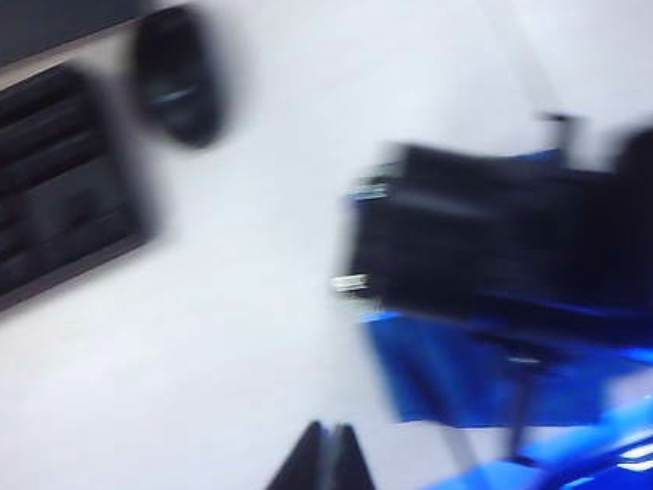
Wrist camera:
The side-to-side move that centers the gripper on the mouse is 0.14 m left.
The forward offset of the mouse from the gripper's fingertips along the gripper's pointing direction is 0.37 m.
